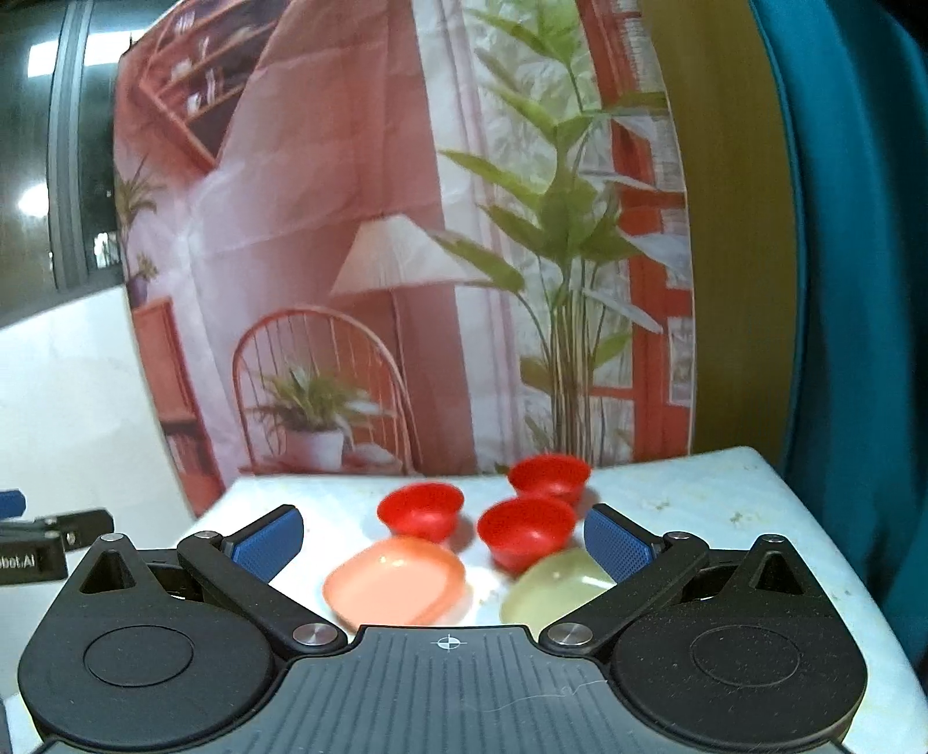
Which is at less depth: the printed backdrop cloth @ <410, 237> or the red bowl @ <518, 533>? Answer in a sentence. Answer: The red bowl is closer.
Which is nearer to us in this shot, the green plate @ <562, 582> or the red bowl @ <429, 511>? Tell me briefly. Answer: The green plate, it seems.
